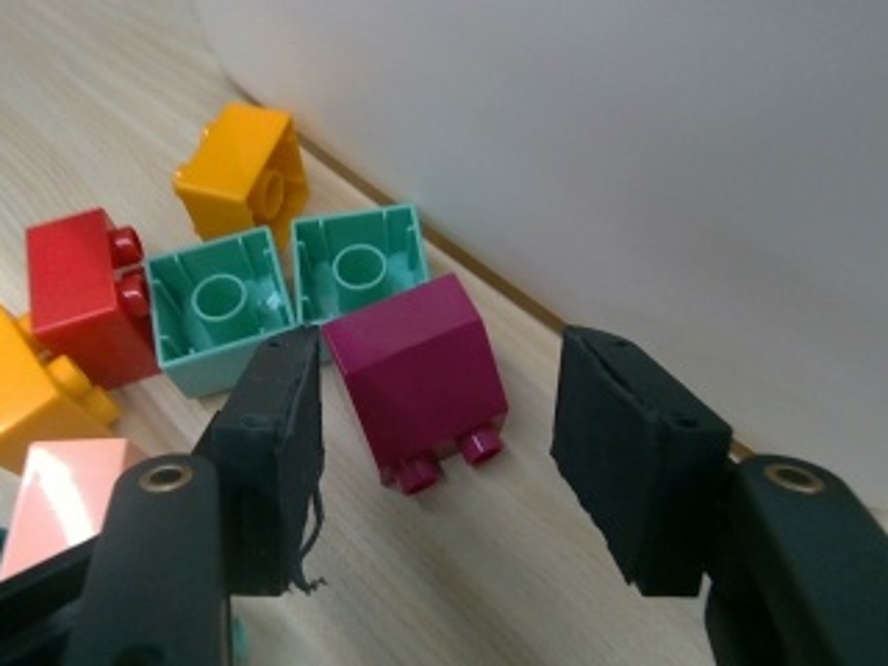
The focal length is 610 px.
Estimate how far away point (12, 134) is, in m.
0.205
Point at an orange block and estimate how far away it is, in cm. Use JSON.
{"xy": [18, 395], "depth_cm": 12.1}
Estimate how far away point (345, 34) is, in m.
0.131
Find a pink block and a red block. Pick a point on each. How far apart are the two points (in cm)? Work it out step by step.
Pink block: pixel (70, 473), depth: about 11.2 cm
Red block: pixel (412, 345), depth: about 12.2 cm
Difference across the image: about 6.8 cm
Depth difference = 12.2 - 11.2 = 1.0 cm
Straight-line distance = sqrt(difference across the image^2 + depth difference^2) = sqrt(6.8^2 + 1.0^2) = 6.9 cm
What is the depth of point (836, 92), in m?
0.069
